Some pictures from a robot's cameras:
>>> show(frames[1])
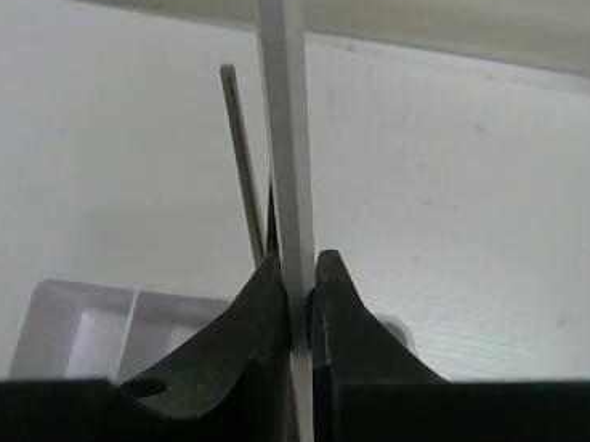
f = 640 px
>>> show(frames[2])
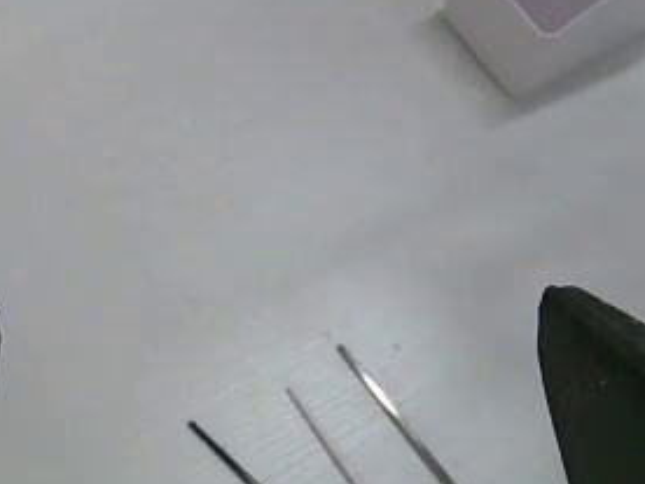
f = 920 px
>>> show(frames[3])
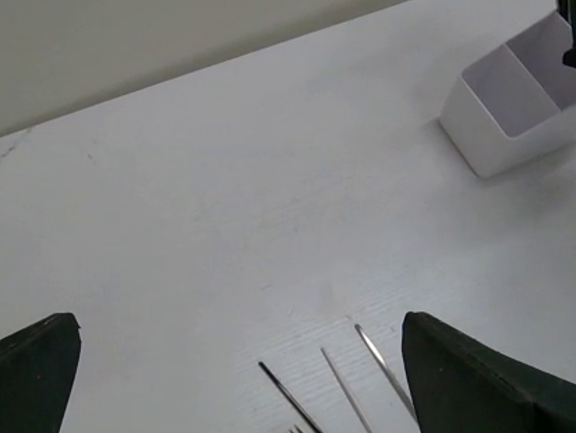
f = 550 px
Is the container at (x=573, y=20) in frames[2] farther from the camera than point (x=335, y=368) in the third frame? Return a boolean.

True

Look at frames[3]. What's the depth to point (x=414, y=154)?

Roughly 607 mm

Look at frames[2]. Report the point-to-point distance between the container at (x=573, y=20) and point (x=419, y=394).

Roughly 244 mm

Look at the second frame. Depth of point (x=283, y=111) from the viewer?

Roughly 605 mm

